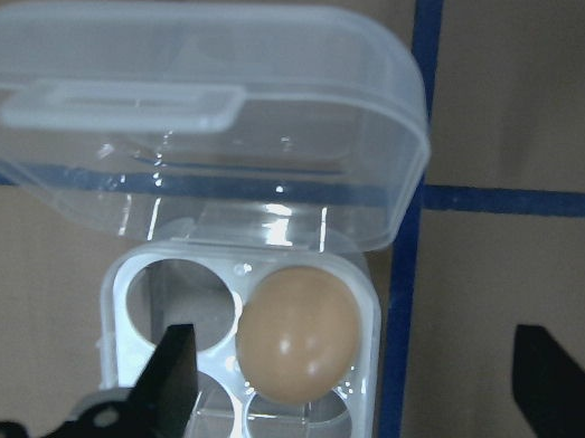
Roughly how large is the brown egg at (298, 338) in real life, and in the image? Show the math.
True size ≈ 4.2 cm
Edge pixels: (298, 267), (298, 403)
Size in the image = 403 - 267 = 136 px
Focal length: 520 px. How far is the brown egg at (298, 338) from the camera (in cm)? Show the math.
Depth = focal length · true size / size in the image = 520 · 4.2 / 136 = 16.1 cm
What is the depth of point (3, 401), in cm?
24.2
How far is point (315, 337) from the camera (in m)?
0.158
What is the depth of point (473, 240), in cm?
20.5
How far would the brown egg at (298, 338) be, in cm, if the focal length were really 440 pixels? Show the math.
Depth = focal length · true size / size in the image = 440 · 4.2 / 136 = 13.6 cm
